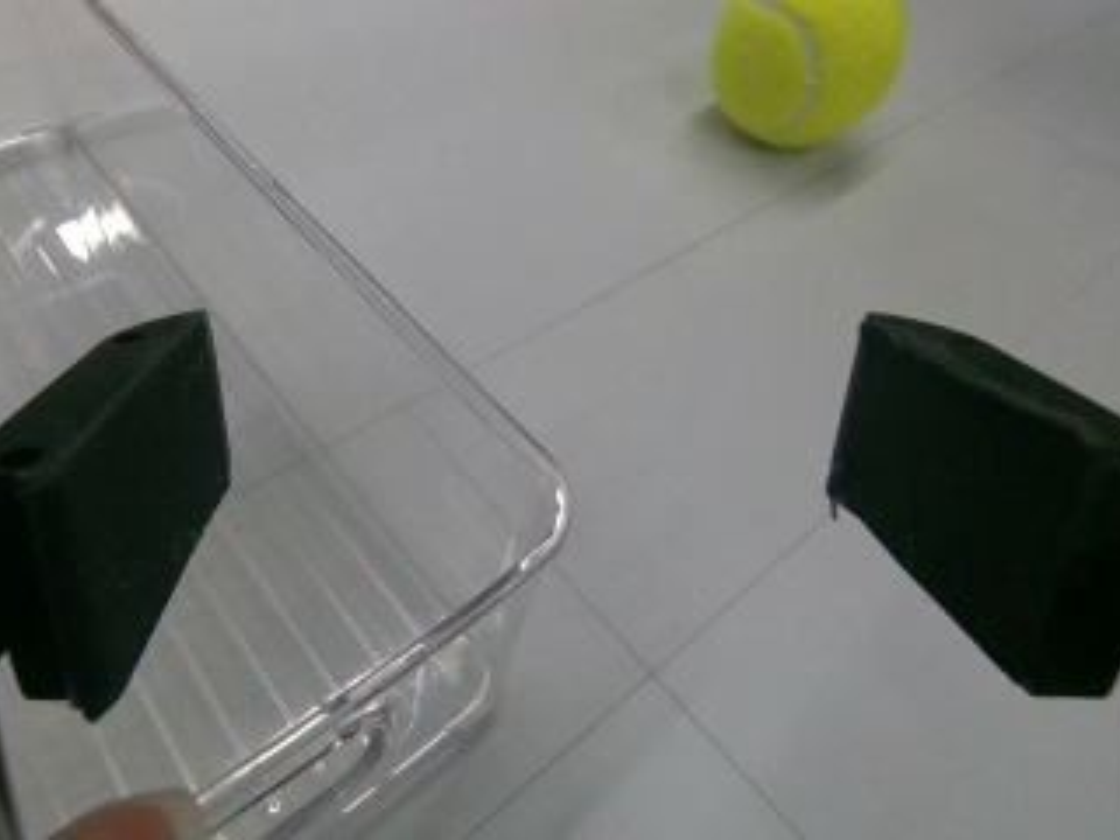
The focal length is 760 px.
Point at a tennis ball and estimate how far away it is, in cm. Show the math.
Location: (806, 54)
Endpoints: (712, 73), (894, 73)
Size in pixels = 894 - 712 = 182 px
True size: about 6.1 cm
Depth = focal length * true size / size in pixels = 760 * 6.1 / 182 = 25.5 cm
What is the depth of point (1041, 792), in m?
0.152
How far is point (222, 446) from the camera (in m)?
0.101
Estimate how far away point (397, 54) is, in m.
0.318
